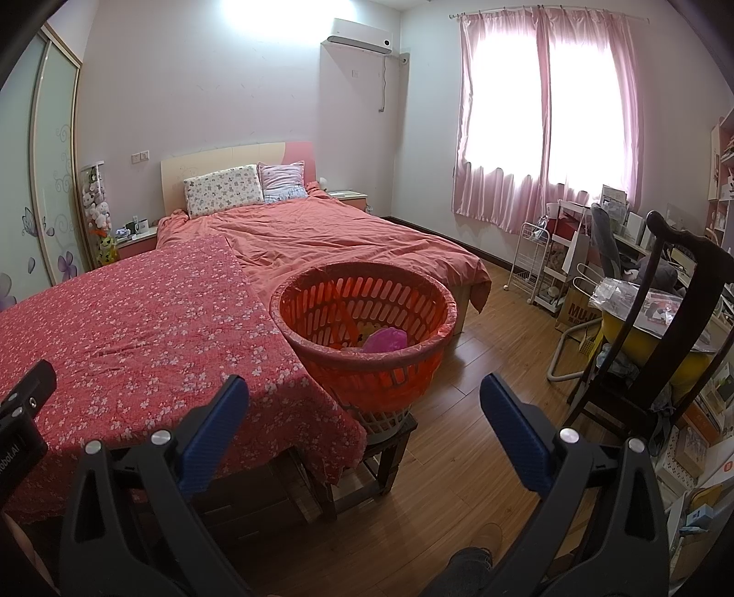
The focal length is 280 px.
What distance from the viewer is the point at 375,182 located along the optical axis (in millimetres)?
3204

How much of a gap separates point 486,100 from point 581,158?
41.60 inches

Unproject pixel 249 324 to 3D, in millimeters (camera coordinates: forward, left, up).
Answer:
(353, 154, -32)

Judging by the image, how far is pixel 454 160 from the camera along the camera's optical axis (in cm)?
251.8

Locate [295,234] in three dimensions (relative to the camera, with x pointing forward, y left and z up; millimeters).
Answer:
(1520, 392, 370)

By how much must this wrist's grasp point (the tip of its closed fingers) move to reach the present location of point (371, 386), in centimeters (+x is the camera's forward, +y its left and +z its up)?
(20.3, -0.6, -6.7)

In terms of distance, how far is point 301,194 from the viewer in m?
2.39

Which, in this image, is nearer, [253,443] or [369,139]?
[253,443]

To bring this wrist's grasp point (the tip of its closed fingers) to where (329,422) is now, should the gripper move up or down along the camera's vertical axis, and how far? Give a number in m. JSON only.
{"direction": "down", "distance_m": 0.099}

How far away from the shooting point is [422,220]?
3140 mm

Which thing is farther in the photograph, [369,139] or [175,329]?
[369,139]

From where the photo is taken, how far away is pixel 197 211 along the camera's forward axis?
6.257ft

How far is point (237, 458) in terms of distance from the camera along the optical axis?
26.9cm

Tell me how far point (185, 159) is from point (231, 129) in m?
0.51

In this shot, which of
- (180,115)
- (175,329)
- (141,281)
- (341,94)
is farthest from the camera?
(341,94)

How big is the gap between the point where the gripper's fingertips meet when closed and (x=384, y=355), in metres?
0.20

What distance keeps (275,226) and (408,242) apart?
2.753 ft

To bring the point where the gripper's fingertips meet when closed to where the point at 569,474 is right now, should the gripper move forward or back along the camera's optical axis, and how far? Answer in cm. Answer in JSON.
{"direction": "back", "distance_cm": 8.2}

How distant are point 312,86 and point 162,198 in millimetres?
1825

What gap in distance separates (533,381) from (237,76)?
3.25 meters

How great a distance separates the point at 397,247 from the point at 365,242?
179 mm

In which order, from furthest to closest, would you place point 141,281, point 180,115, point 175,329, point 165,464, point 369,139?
1. point 369,139
2. point 180,115
3. point 141,281
4. point 175,329
5. point 165,464

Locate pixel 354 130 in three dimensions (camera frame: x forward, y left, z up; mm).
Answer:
(2731, 121, 1897)

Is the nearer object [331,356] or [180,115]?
[331,356]

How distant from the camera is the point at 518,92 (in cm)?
164.9

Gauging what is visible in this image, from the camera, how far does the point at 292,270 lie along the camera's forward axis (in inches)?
41.59

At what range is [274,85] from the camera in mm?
2025
